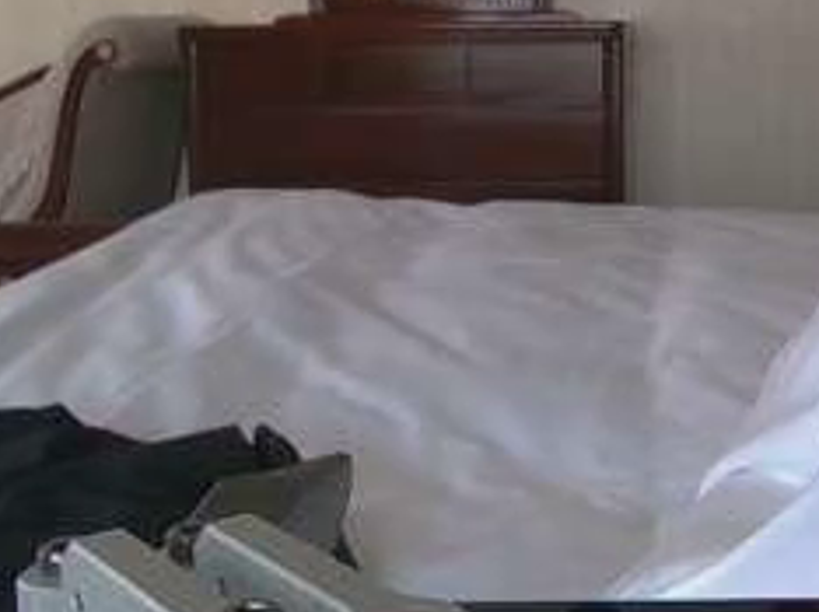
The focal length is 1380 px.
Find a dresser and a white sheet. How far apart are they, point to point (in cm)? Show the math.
Dresser: pixel (467, 110), depth ≈ 353.0 cm
White sheet: pixel (537, 372), depth ≈ 108.7 cm
Offset in the image plane ≈ 41.3 cm
Depth offset = 353.0 - 108.7 = 244.3 cm
Straight-line distance = sqrt(offset in the image plane^2 + depth offset^2) = sqrt(41.3^2 + 244.3^2) = 247.8 cm
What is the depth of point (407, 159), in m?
3.548
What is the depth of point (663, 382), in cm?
107.0
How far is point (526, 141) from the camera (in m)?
3.526
